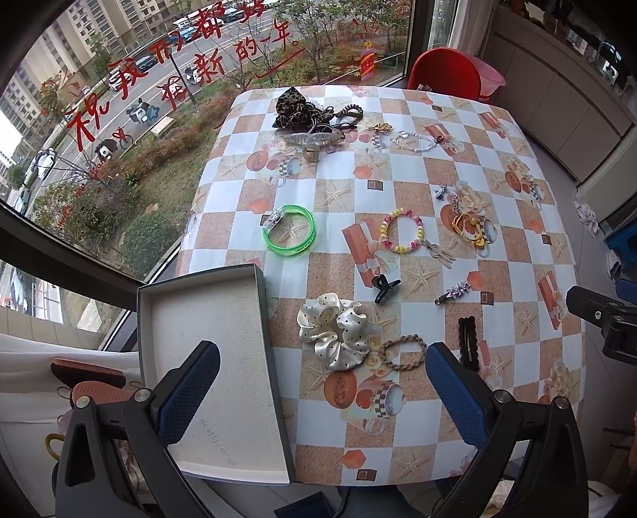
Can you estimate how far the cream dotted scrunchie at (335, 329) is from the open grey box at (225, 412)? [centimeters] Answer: ~19.1 cm
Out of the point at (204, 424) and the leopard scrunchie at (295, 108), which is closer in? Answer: The nearer one is the point at (204, 424).
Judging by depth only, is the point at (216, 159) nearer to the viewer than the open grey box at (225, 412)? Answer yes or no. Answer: no
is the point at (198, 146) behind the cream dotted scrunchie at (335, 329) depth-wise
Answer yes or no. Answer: yes
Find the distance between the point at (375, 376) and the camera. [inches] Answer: I'd estimate 11.3 in.
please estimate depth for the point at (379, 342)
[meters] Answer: 0.301 m or so.
